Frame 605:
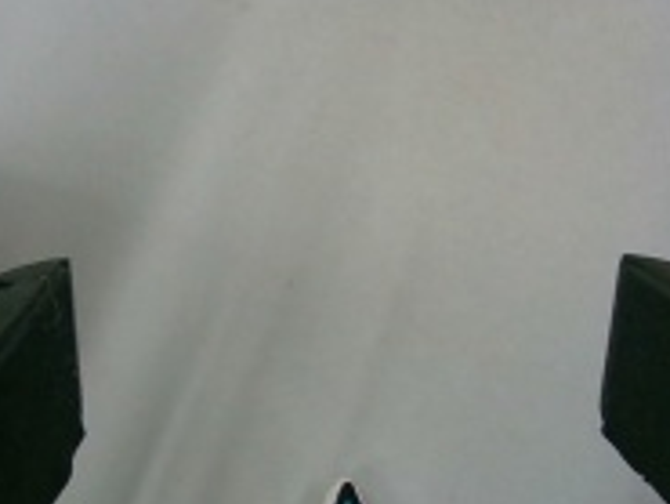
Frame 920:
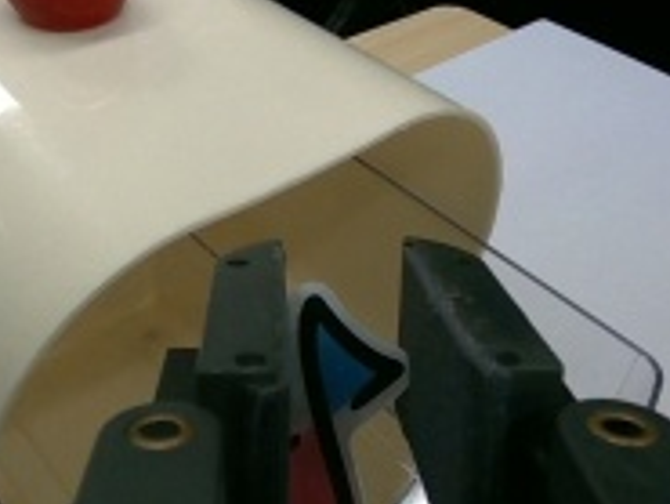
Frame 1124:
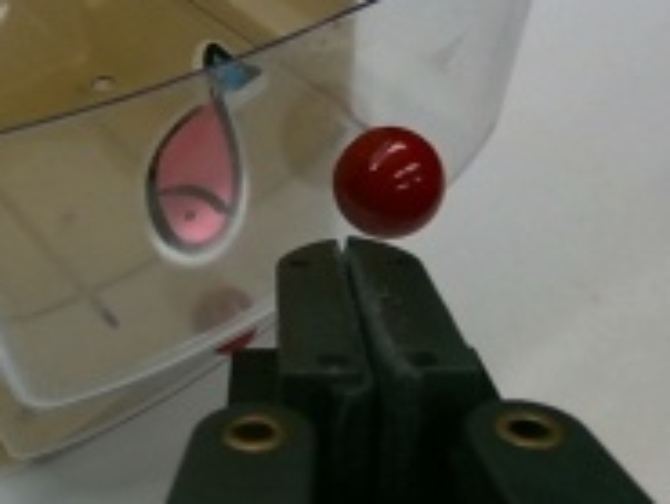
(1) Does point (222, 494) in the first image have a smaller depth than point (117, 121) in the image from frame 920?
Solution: nope
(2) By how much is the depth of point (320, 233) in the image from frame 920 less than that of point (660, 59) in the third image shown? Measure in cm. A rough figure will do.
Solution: 16 cm
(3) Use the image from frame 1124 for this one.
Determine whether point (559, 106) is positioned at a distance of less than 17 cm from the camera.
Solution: nope
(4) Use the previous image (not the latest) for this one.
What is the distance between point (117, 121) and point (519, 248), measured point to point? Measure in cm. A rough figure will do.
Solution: 34 cm
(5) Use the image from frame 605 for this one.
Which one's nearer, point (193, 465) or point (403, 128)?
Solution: point (193, 465)
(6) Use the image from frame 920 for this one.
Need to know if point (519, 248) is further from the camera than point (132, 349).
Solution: yep
